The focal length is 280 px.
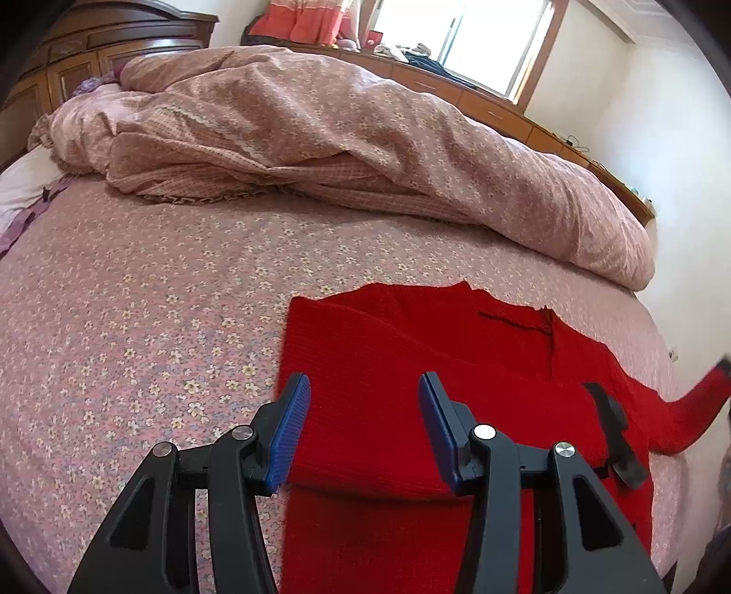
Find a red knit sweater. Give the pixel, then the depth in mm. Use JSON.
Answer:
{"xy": [411, 357], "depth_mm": 213}

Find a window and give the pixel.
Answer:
[462, 41]

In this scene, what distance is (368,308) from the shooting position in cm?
24.9

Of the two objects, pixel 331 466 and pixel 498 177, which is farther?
pixel 498 177

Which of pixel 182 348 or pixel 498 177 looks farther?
pixel 498 177

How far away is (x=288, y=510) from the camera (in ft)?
0.419

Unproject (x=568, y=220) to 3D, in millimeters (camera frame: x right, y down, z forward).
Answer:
(363, -156, 390)

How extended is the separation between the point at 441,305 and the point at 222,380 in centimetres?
21.5

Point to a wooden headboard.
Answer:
(92,50)

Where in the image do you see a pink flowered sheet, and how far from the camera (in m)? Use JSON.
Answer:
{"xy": [160, 320], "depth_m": 0.199}

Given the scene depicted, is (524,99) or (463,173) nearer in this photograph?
(463,173)

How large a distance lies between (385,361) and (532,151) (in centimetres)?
48.8

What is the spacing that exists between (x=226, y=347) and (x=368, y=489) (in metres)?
0.150

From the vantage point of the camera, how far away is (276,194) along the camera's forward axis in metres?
0.356

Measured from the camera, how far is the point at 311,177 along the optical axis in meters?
0.319

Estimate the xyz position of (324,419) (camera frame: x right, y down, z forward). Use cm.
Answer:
(-2.7, 7.1, 16.8)

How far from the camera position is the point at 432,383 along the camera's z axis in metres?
0.106

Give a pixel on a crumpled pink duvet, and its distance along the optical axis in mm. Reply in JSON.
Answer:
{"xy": [343, 136], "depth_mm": 298}

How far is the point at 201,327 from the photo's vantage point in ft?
0.681

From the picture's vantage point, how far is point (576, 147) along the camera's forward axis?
61.61 inches

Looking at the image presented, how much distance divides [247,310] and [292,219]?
0.478 ft

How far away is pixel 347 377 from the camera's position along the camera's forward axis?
0.619ft
